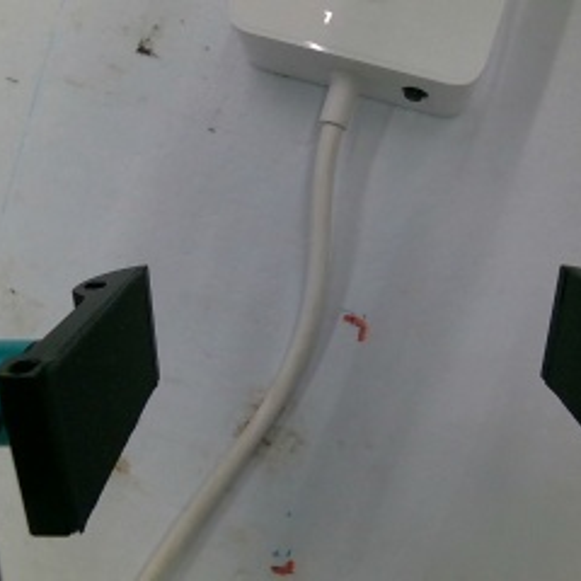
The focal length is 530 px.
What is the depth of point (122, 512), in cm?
20.7
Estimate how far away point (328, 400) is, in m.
0.20
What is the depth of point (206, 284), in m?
0.20
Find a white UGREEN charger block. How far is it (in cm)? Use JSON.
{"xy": [410, 44], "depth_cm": 16.5}
